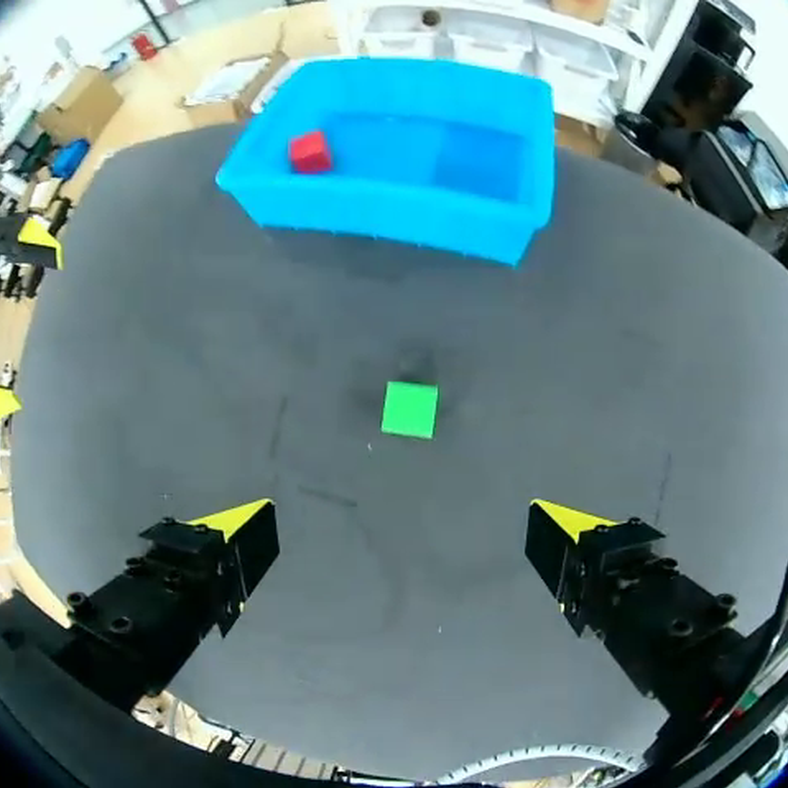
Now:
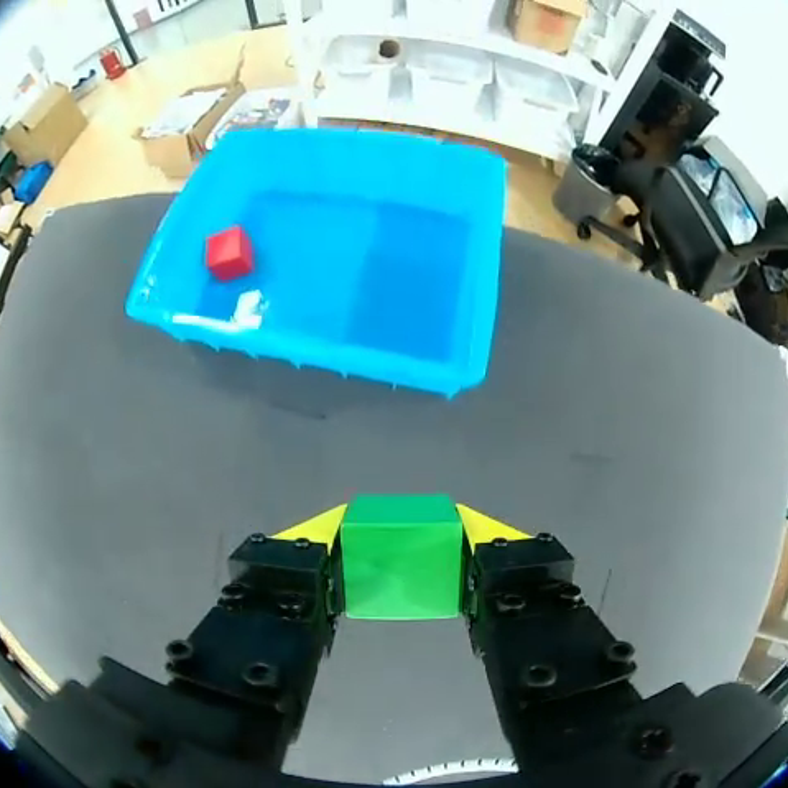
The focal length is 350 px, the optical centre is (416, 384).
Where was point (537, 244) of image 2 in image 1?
[583, 164]
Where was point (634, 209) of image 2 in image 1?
[675, 177]
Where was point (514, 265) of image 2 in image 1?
[563, 176]
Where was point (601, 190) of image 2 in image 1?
[642, 154]
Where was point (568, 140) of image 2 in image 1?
[609, 107]
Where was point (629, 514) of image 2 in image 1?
[681, 403]
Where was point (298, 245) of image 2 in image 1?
[372, 151]
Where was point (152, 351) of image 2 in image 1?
[226, 239]
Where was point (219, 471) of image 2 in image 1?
[288, 335]
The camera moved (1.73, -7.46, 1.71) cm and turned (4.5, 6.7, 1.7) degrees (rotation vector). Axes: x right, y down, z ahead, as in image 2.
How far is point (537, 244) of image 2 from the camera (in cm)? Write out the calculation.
Match in image 1: (583, 164)
Lens distortion: too large to triangulate
Depth by eye ~ 26.7 cm
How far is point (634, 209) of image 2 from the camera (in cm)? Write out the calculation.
Match in image 1: (675, 177)
Lens distortion: too large to triangulate
Depth by eye ~ 120.8 cm
